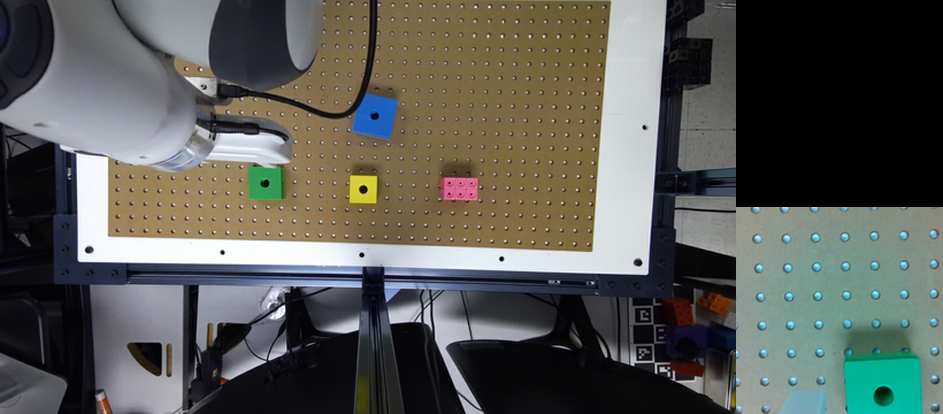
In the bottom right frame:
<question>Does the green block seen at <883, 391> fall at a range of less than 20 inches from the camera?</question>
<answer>Yes.</answer>
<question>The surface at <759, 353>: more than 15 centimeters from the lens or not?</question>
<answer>Yes.</answer>
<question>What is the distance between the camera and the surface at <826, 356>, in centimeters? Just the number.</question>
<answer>30.4</answer>
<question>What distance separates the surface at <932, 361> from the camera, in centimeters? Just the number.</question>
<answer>30.1</answer>
